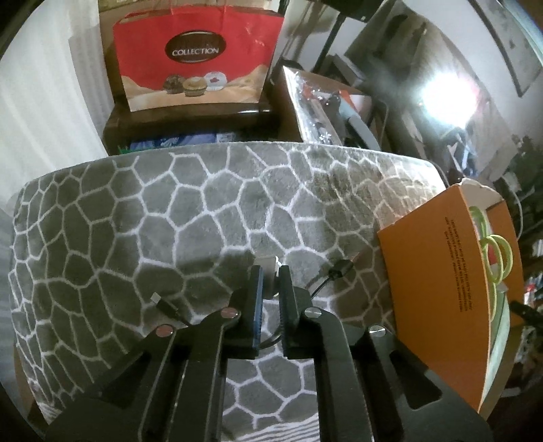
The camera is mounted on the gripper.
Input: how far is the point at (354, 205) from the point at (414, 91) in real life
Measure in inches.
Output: 23.3 inches
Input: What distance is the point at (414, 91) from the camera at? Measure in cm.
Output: 44.4 centimeters
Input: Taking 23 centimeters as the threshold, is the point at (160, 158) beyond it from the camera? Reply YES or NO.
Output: NO
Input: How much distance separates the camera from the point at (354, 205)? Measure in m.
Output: 0.184 meters
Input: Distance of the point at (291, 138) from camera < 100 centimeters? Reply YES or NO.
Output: YES
